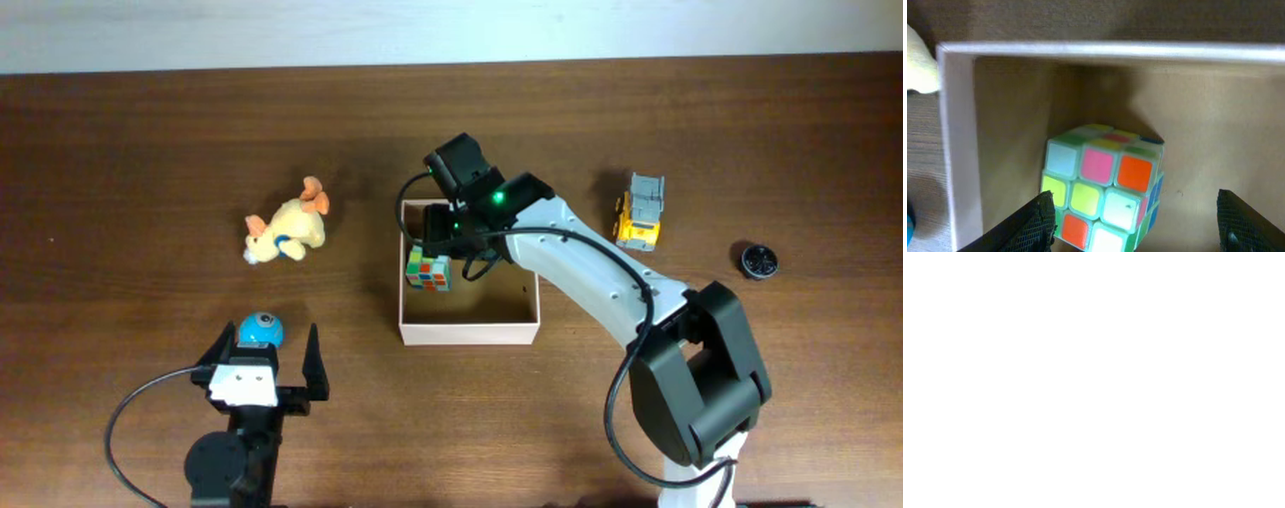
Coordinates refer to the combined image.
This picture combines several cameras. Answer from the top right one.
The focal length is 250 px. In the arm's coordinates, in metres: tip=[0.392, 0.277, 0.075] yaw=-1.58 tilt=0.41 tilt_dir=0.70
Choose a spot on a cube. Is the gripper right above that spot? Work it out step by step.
Cube: at (1108, 195)
Where the gripper would land: (1143, 179)
Offset right in the image ≈ -0.017 m
Offset up in the image ≈ -0.008 m
Image right, in the arm's axes = (cos(yaw), sin(yaw)) = (cos(-1.58), sin(-1.58)) = (-0.009, -1.000)
Image up, in the arm's axes = (-sin(yaw), cos(yaw)) = (1.000, -0.009)
Move = offset right * image right + offset up * image up = -0.017 * (-0.009, -1.000) + (-0.008) * (1.000, -0.009) = (-0.008, 0.017) m
New position = tip + move = (0.392, 0.277) + (-0.008, 0.017) = (0.384, 0.294) m
Distance to move = sqrt((-0.008)^2 + 0.017^2) = 0.019 m
Lined up (within 0.02 m)? 0.019 < 0.02, so yes
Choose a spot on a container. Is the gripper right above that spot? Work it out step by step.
Container: at (1117, 51)
Where the gripper would land: (1143, 179)
Offset right in the image ≈ 0.001 m
Offset up in the image ≈ 0.055 m
Image right, in the arm's axes = (cos(yaw), sin(yaw)) = (cos(-1.58), sin(-1.58)) = (-0.009, -1.000)
Image up, in the arm's axes = (-sin(yaw), cos(yaw)) = (1.000, -0.009)
Move = offset right * image right + offset up * image up = 0.001 * (-0.009, -1.000) + 0.055 * (1.000, -0.009) = (0.055, -0.001) m
New position = tip + move = (0.392, 0.277) + (0.055, -0.001) = (0.447, 0.276) m
Distance to move = sqrt(0.055^2 + (-0.001)^2) = 0.055 m
Lined up (within 0.02 m)? 0.055 >= 0.02, so no
